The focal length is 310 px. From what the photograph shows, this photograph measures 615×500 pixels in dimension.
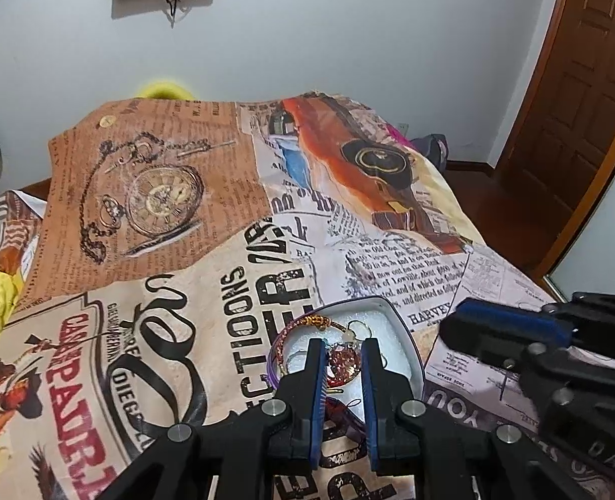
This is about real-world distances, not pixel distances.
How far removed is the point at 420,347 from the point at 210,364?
0.16 m

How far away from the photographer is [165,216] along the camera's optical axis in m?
0.42

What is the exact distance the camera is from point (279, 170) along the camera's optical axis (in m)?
0.48

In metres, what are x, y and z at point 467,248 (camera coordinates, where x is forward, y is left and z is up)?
(0.326, -0.185, 0.004)

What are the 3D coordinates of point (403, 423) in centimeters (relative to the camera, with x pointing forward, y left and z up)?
(7.0, -2.5, -4.6)

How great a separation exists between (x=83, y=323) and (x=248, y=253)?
21.5cm

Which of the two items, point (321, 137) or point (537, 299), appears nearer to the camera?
point (537, 299)

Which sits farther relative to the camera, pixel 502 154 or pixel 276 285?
pixel 502 154

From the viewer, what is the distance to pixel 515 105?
61.91 inches

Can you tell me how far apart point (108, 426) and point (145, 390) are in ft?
0.14

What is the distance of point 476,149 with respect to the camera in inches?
72.93

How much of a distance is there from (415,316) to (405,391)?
176mm

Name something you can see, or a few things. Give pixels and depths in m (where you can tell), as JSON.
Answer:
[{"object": "round reddish sparkly pendant", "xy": [343, 366]}, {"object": "purple cord bracelet", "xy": [273, 371]}, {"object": "bedspread", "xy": [168, 298], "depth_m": 0.264}, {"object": "wooden door", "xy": [591, 77]}, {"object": "heart-shaped tin", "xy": [397, 322], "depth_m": 0.207}]

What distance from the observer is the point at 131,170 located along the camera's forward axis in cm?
43.2

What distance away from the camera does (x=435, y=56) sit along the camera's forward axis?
1.29 m

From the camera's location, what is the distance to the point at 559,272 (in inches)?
38.21

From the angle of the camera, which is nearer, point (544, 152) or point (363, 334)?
point (363, 334)

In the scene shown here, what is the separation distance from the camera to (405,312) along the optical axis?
25.0cm
